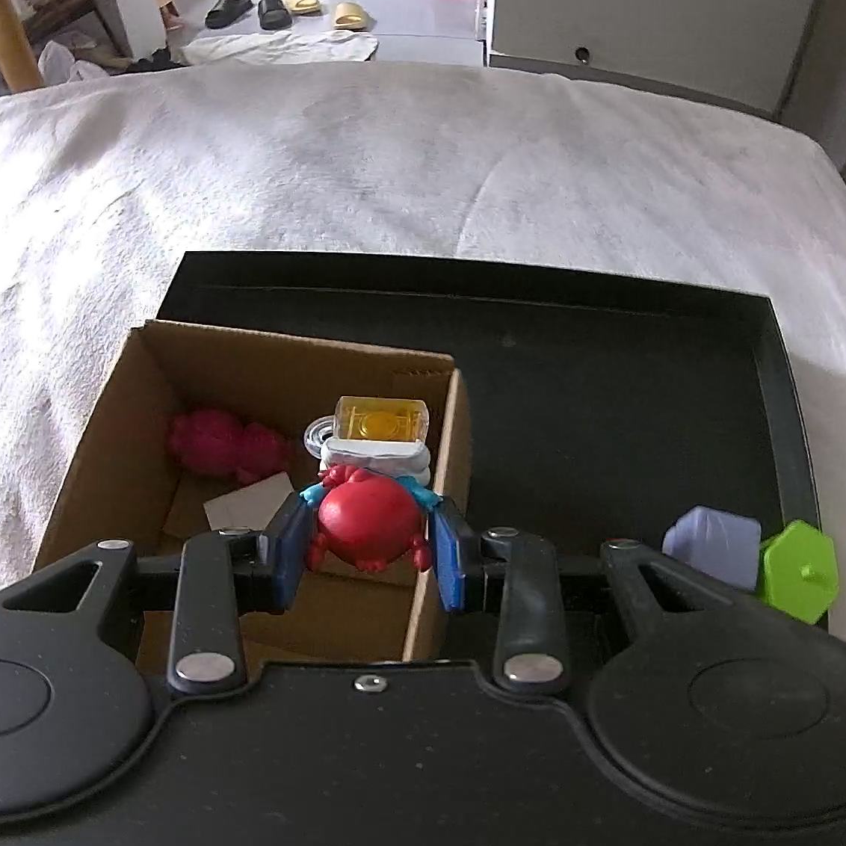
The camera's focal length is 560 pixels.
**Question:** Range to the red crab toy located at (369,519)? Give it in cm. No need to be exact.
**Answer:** approx. 12 cm

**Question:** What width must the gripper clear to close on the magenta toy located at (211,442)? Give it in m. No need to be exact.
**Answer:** approx. 0.03 m

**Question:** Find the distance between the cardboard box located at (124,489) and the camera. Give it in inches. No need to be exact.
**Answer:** approx. 10 in

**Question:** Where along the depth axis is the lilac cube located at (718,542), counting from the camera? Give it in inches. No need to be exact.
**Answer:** approx. 9 in

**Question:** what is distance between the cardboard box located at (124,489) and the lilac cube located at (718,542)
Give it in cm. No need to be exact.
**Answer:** approx. 30 cm

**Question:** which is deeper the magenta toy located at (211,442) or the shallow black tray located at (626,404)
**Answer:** the shallow black tray

